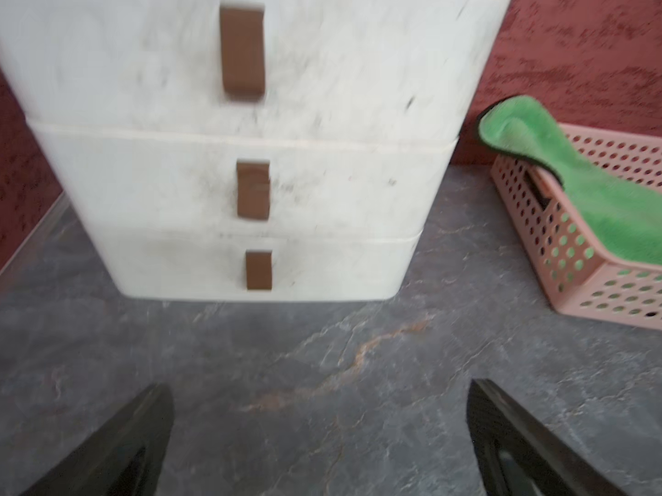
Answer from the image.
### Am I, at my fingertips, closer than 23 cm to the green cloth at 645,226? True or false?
False

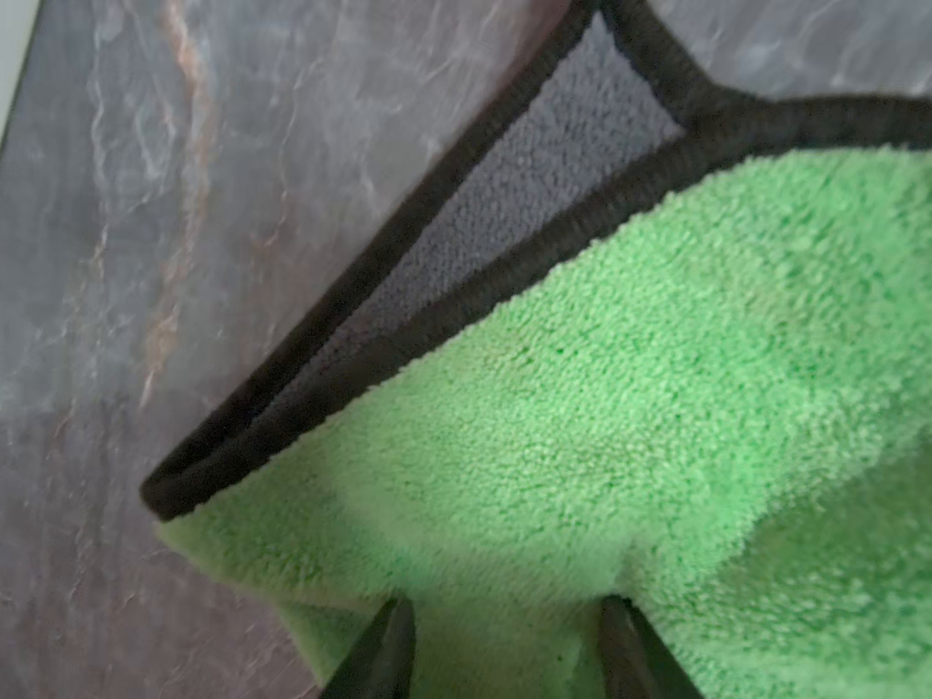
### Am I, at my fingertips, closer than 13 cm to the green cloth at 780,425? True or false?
True

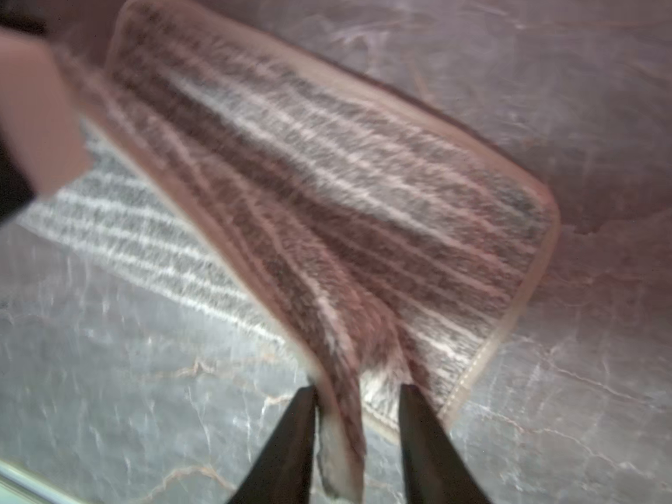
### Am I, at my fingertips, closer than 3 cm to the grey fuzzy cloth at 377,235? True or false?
False

